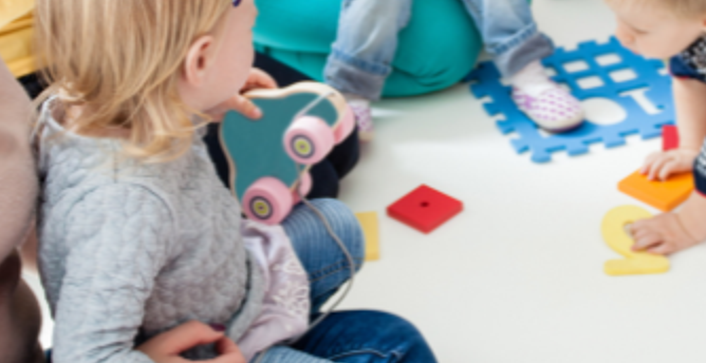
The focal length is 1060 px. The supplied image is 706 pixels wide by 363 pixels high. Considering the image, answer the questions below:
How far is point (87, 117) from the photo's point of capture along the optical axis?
0.97m

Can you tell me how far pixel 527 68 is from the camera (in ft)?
6.55

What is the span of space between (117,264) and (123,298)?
30mm

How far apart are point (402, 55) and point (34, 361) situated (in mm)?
1130

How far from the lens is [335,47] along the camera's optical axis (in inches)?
77.7

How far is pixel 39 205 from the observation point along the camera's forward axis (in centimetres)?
99

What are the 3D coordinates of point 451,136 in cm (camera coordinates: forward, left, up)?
(197, -18, 8)

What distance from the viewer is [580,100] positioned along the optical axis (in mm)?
2011

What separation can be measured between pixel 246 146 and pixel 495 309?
1.42 feet

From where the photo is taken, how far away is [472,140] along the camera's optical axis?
195 cm

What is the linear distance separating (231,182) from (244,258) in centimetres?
41

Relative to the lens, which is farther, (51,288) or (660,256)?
(660,256)

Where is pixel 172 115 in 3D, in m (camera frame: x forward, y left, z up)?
(0.96, 0.16, 0.06)

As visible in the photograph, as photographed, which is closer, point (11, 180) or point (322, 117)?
point (11, 180)

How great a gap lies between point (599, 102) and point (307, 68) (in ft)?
1.88

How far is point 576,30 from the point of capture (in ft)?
7.36

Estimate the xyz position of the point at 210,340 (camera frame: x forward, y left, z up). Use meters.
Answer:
(1.05, 0.14, -0.16)

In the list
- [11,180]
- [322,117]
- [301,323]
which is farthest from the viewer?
[322,117]

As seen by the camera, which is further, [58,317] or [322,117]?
[322,117]

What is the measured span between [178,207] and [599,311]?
0.77 metres

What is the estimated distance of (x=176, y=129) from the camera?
953mm

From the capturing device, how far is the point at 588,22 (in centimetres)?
227

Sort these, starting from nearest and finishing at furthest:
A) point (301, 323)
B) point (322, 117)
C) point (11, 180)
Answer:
point (11, 180) < point (301, 323) < point (322, 117)
